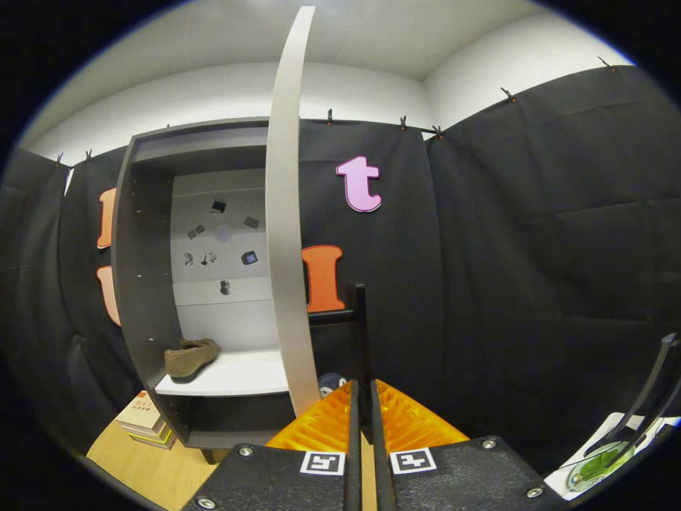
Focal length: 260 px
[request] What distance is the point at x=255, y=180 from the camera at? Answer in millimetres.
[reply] About 716 millimetres from the camera.
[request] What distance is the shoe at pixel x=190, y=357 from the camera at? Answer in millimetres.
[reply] About 440 millimetres from the camera.
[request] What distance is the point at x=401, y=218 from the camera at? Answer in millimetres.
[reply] About 983 millimetres from the camera.
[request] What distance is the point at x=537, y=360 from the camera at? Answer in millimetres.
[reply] About 586 millimetres from the camera.
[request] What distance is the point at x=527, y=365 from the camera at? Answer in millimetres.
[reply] About 621 millimetres from the camera.
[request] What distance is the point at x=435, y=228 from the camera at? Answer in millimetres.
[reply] About 974 millimetres from the camera.
